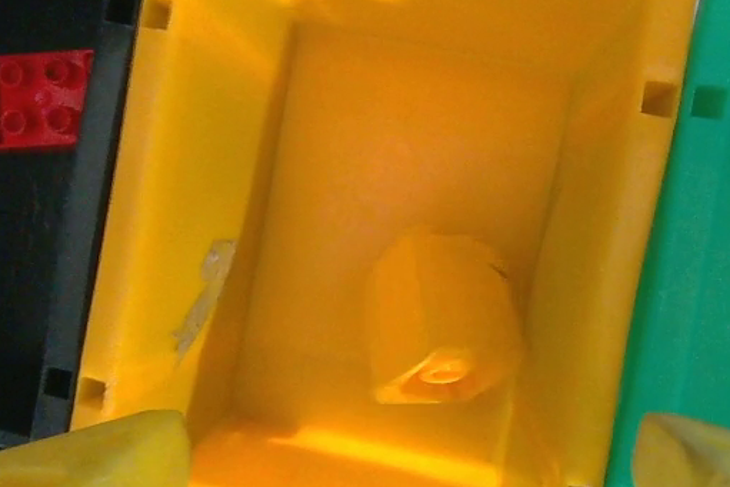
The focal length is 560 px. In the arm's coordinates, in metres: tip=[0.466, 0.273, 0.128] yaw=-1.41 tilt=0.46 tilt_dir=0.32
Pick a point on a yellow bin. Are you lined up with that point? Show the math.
Yellow bin: at (399, 110)
Where the gripper would land: (428, 358)
Offset right in the image ≈ -0.012 m
Offset up in the image ≈ 0.076 m
Image right, in the arm's axes = (cos(yaw), sin(yaw)) = (cos(-1.41), sin(-1.41)) = (0.160, -0.987)
Image up, in the arm's axes = (-sin(yaw), cos(yaw)) = (0.987, 0.160)
Move = offset right * image right + offset up * image up = -0.012 * (0.160, -0.987) + 0.076 * (0.987, 0.160) = (0.073, 0.024) m
New position = tip + move = (0.466, 0.273) + (0.073, 0.024) = (0.539, 0.297) m
Distance to move = sqrt(0.073^2 + 0.024^2) = 0.077 m
Lined up (within 0.02 m)? 0.077 >= 0.02, so no
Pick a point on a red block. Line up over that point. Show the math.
Red block: at (22, 102)
Where the gripper would land: (428, 358)
Offset right in the image ≈ -0.140 m
Offset up in the image ≈ 0.078 m
Image right, in the arm's axes = (cos(yaw), sin(yaw)) = (cos(-1.41), sin(-1.41)) = (0.160, -0.987)
Image up, in the arm's axes = (-sin(yaw), cos(yaw)) = (0.987, 0.160)
Move = offset right * image right + offset up * image up = -0.140 * (0.160, -0.987) + 0.078 * (0.987, 0.160) = (0.055, 0.151) m
New position = tip + move = (0.466, 0.273) + (0.055, 0.151) = (0.521, 0.424) m
Distance to move = sqrt(0.055^2 + 0.151^2) = 0.161 m
Lined up before the move (within 0.02 m)? 0.161 >= 0.02, so no
